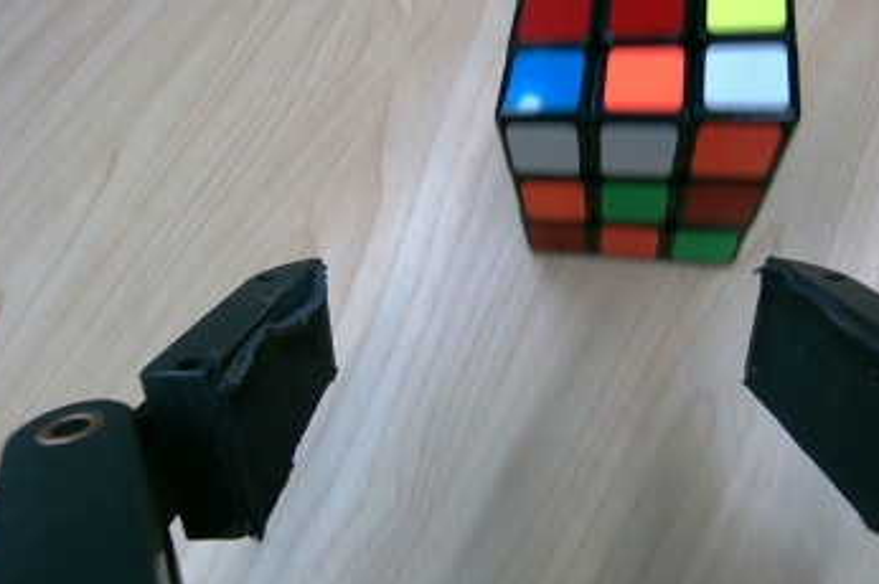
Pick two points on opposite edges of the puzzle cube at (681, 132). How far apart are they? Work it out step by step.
Actual size ≈ 5.3 cm
Edge pixels: (501, 132), (788, 132)
Apparent size = 788 - 501 = 287 px
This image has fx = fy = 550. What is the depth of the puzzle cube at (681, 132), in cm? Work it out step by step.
Distance = focal length * actual size / apparent size = 550 * 5.3 / 287 = 10.2 cm
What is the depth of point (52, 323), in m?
0.182
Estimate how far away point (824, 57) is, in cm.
16.6
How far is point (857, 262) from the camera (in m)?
0.139
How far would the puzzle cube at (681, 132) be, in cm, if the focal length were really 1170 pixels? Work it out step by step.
Distance = focal length * actual size / apparent size = 1170 * 5.3 / 287 = 21.6 cm
